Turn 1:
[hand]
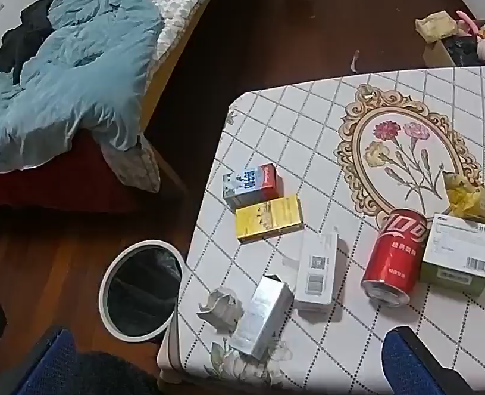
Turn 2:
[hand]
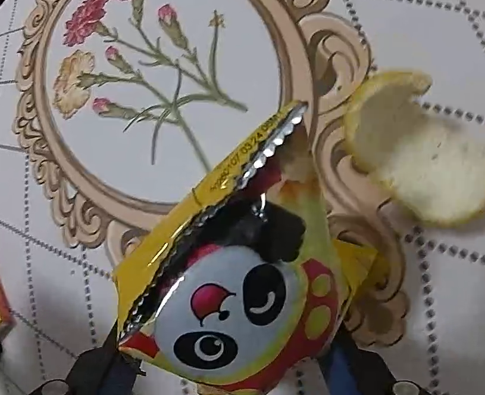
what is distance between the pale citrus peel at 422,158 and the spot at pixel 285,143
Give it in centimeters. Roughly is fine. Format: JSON {"result_cm": 8}
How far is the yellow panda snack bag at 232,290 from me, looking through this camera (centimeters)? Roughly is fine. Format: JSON {"result_cm": 8}
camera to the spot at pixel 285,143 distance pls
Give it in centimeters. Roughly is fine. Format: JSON {"result_cm": 8}
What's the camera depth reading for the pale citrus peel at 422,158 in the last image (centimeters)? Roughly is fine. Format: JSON {"result_cm": 13}
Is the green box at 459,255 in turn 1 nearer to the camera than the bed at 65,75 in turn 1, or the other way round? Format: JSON {"result": "green box"}
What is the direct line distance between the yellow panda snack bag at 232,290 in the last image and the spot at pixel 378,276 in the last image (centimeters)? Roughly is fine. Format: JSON {"result_cm": 8}
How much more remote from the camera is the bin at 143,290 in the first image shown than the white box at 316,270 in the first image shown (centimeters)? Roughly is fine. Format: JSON {"result_cm": 49}
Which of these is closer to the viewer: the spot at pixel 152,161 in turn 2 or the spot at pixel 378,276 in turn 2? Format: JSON {"result": "spot at pixel 378,276 in turn 2"}
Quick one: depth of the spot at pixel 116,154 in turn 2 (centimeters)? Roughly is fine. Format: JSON {"result_cm": 20}
